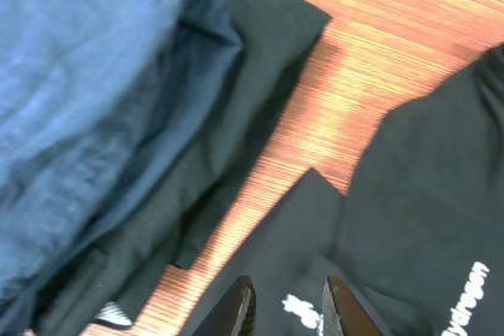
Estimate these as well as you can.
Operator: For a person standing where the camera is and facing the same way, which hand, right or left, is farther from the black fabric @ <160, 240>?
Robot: right
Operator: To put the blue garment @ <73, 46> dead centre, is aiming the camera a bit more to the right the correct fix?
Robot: no
